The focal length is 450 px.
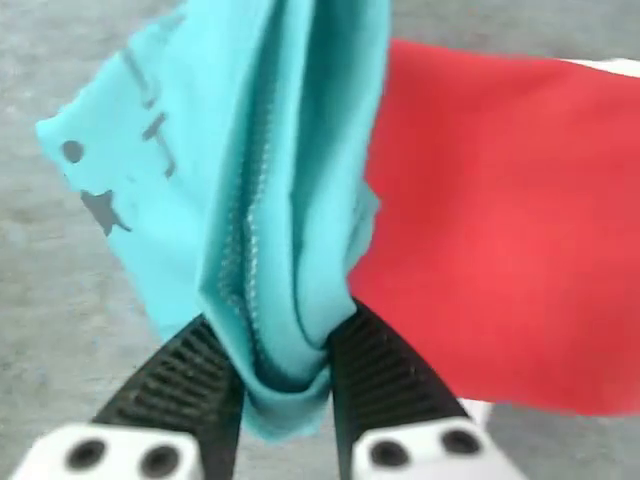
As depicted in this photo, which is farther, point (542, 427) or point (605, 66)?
point (542, 427)

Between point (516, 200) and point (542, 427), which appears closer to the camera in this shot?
point (516, 200)

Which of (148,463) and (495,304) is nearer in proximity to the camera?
(148,463)

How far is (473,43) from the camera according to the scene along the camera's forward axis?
0.20 metres

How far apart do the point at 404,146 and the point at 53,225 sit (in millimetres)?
170

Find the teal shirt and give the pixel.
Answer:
(270, 200)

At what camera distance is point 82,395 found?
0.787ft

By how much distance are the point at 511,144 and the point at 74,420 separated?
0.26 meters

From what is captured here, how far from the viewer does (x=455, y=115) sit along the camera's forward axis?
0.18 m

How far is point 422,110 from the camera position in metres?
0.18

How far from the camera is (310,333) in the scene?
0.11 meters

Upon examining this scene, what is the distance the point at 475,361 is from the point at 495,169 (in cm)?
8.1

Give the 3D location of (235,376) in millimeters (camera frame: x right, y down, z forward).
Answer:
(-17, 30, 98)

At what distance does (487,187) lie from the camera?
18.9 cm

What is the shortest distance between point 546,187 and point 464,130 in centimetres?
4.1

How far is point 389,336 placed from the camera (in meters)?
0.11

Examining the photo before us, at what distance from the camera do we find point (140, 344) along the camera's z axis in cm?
23.4

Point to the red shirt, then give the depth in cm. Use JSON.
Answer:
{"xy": [480, 230], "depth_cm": 19.1}

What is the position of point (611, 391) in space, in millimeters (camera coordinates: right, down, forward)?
(127, 67, 196)
